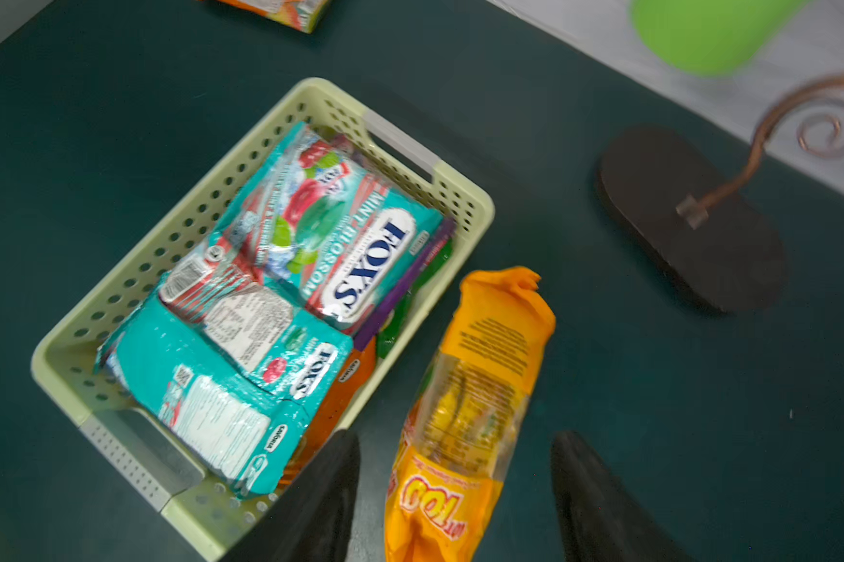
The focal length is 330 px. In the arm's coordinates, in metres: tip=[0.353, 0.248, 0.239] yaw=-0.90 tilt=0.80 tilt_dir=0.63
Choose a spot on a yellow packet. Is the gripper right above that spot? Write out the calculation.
Yellow packet: pixel (481, 365)
Going straight down, the gripper lands at: (444, 419)
Offset right in the image: about 0.021 m
Offset up in the image: about 0.027 m
Image right, in the arm's axes = (cos(yaw), sin(yaw)) = (cos(-0.90), sin(-0.90)) = (0.622, -0.783)
Image up, in the arm's axes = (-sin(yaw), cos(yaw)) = (0.783, 0.622)
Move = offset right * image right + offset up * image up = 0.021 * (0.622, -0.783) + 0.027 * (0.783, 0.622) = (0.034, 0.000) m
Target = tip + move = (0.353, 0.248) + (0.034, 0.000) = (0.387, 0.248) m
Length of the move = sqrt(0.034^2 + 0.000^2) = 0.034 m
Lined up (within 0.02 m)? 0.034 >= 0.02, so no
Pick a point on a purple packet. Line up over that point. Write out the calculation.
Purple packet: pixel (401, 288)
Going straight down, the gripper lands at: (444, 419)
Offset right in the image: about -0.038 m
Offset up in the image: about 0.094 m
Image right, in the arm's axes = (cos(yaw), sin(yaw)) = (cos(-0.90), sin(-0.90)) = (0.622, -0.783)
Image up, in the arm's axes = (-sin(yaw), cos(yaw)) = (0.783, 0.622)
Move = offset right * image right + offset up * image up = -0.038 * (0.622, -0.783) + 0.094 * (0.783, 0.622) = (0.050, 0.088) m
Target = tip + move = (0.353, 0.248) + (0.050, 0.088) = (0.403, 0.336) m
Length of the move = sqrt(0.050^2 + 0.088^2) = 0.101 m
Lined up already (within 0.02 m)? 0.101 >= 0.02, so no
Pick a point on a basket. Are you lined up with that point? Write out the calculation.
Basket: pixel (64, 354)
Going straight down, the gripper lands at: (444, 419)
Offset right in the image: about -0.284 m
Offset up in the image: about 0.035 m
Image right, in the arm's axes = (cos(yaw), sin(yaw)) = (cos(-0.90), sin(-0.90)) = (0.622, -0.783)
Image up, in the arm's axes = (-sin(yaw), cos(yaw)) = (0.783, 0.622)
Move = offset right * image right + offset up * image up = -0.284 * (0.622, -0.783) + 0.035 * (0.783, 0.622) = (-0.149, 0.244) m
Target = tip + move = (0.353, 0.248) + (-0.149, 0.244) = (0.204, 0.492) m
Length of the move = sqrt((-0.149)^2 + 0.244^2) = 0.286 m
Lined up (within 0.02 m)? 0.286 >= 0.02, so no
